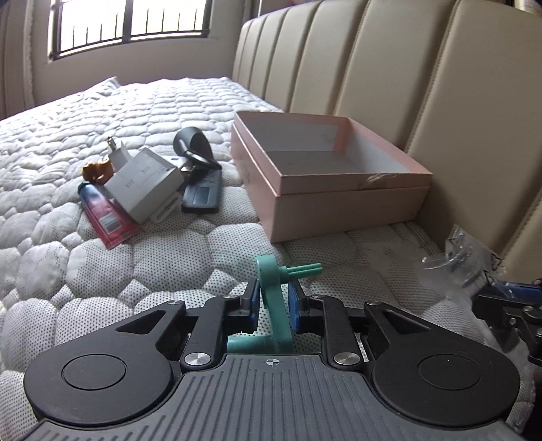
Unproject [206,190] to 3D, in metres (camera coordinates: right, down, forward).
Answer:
(-0.072, -0.038, 0.274)

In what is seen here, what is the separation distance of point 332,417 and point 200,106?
2.361 ft

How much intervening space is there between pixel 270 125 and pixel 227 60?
6.113 ft

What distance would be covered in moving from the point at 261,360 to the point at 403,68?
0.380 metres

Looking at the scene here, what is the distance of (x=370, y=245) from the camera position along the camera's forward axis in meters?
0.248

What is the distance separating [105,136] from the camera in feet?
1.351

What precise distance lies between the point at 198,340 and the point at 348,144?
1.346 feet

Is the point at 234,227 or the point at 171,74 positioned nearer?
the point at 234,227

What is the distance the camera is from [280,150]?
39.0cm

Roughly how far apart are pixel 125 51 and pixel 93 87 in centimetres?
101.9

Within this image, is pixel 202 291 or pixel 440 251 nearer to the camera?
pixel 202 291

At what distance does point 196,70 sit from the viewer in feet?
5.613

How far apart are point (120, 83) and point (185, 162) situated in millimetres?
1961

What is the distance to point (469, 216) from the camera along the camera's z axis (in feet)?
0.721

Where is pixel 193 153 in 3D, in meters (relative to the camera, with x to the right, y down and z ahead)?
(-0.097, -0.086, 0.294)

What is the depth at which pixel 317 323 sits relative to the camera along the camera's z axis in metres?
0.099

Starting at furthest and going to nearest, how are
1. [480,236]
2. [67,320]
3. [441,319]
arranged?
1. [480,236]
2. [441,319]
3. [67,320]

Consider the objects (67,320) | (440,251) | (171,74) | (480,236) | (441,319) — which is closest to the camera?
(67,320)

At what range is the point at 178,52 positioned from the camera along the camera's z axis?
1572 millimetres

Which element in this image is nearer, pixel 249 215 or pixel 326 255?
pixel 326 255

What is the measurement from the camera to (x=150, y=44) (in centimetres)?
144.8

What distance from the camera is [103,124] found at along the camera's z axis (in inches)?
18.79

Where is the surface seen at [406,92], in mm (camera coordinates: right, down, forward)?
(184, -181, 278)
